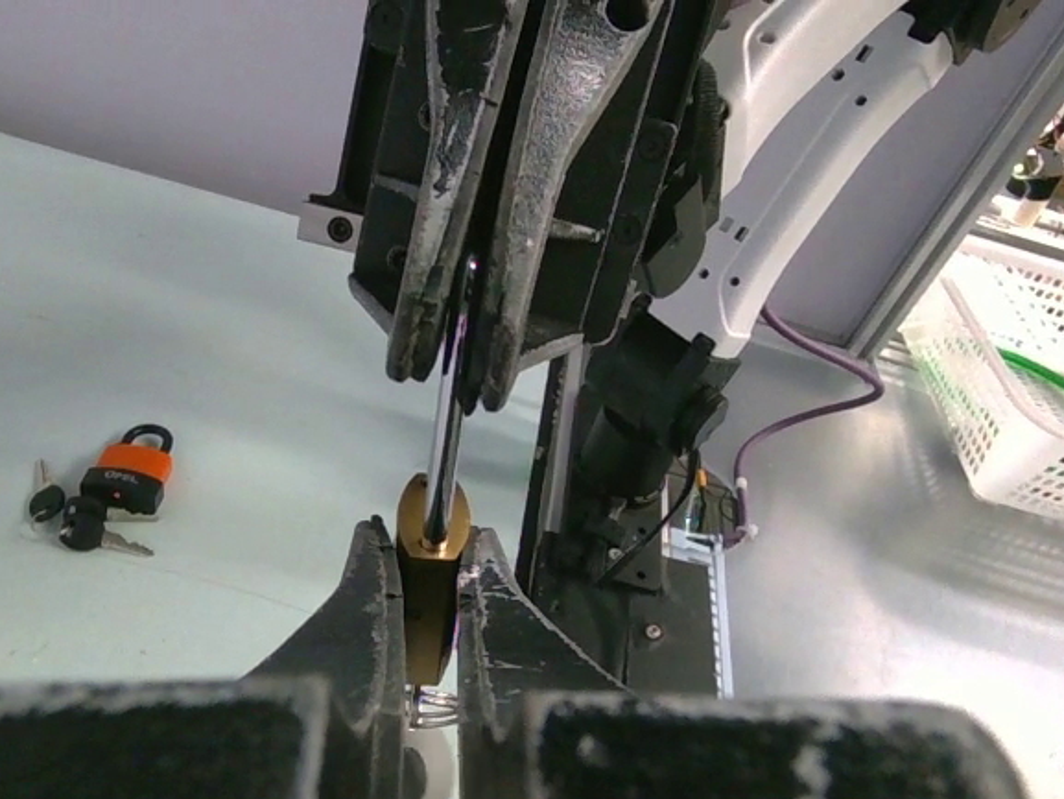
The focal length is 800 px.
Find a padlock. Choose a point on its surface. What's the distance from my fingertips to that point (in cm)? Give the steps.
Where the fingertips would meet: pixel (439, 545), depth ≈ 14.9 cm
Padlock: pixel (124, 480), depth ≈ 47.6 cm
Forward = object depth - fingertip depth = 47.6 - 14.9 = 32.7 cm
Right of the fingertips ≈ -19.3 cm
Down from the fingertips ≈ 0.3 cm
Distance = sqrt(forward^2 + right^2 + down^2) = sqrt(32.7^2 + (-19.3)^2 + 0.3^2) = 38.0 cm
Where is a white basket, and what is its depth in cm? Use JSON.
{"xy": [1048, 460], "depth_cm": 61.0}
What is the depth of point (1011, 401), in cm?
61.2
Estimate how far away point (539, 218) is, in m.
0.120
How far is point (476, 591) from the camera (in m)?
0.107
